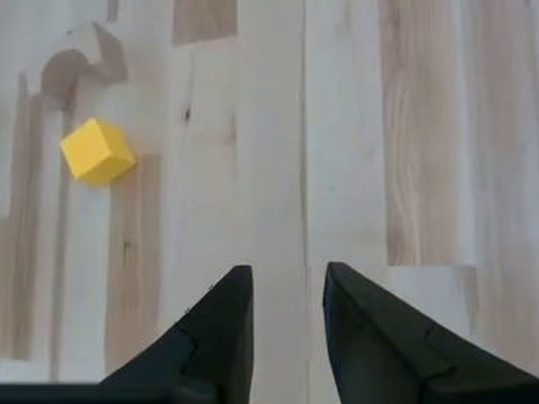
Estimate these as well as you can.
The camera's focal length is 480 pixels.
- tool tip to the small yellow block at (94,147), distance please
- About 21.9 centimetres.
